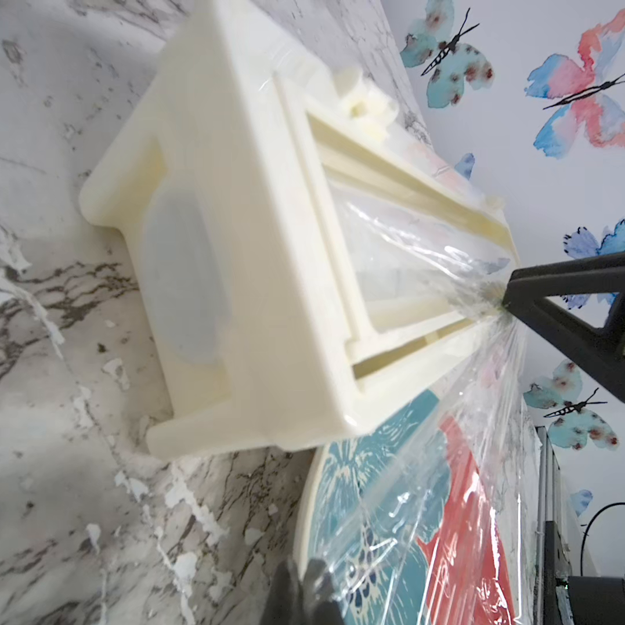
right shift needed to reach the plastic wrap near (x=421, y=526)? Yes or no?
yes
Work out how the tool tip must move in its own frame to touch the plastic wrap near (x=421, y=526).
right by 7.0 cm, then down by 8.5 cm, then forward by 8.8 cm
